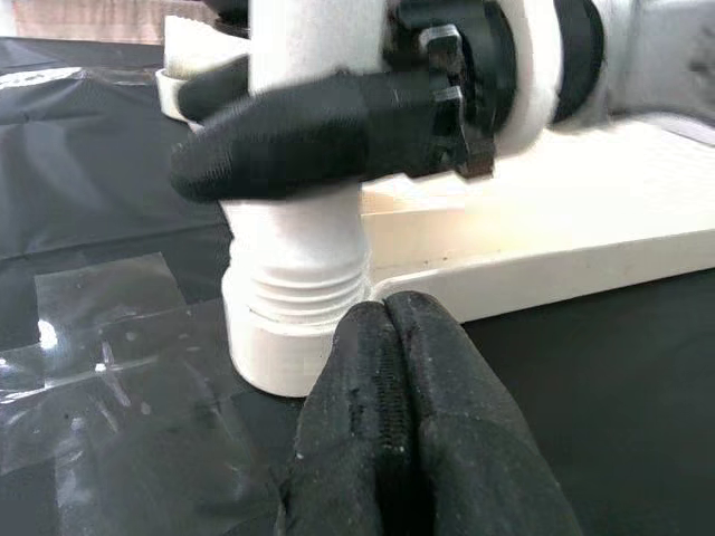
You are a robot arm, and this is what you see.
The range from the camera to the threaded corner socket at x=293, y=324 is 0.148 metres.
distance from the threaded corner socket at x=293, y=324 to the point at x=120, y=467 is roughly 0.065 metres
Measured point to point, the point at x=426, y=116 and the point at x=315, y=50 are 0.030 metres apart.
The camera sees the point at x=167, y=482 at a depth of 0.133 metres.
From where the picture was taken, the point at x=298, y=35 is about 0.103 metres away.
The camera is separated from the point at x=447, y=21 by 0.117 metres.
